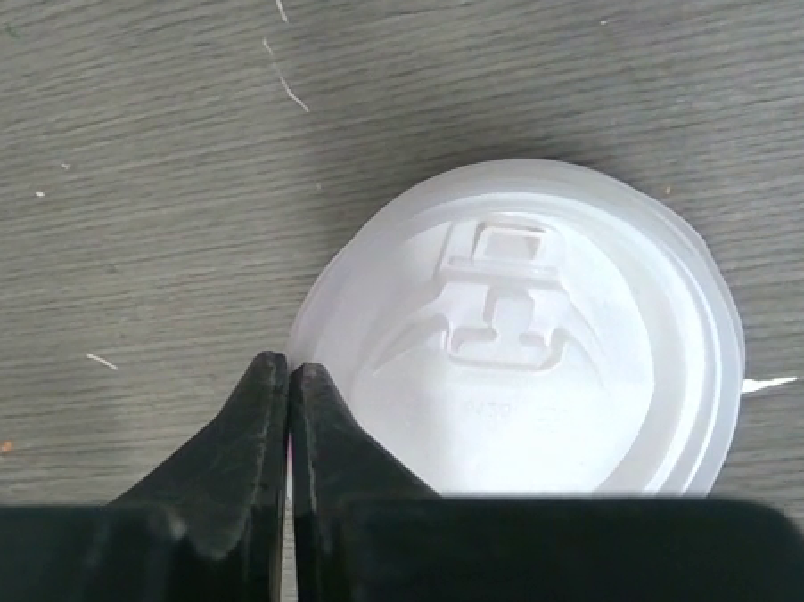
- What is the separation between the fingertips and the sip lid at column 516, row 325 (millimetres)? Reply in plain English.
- 52 mm, roughly.
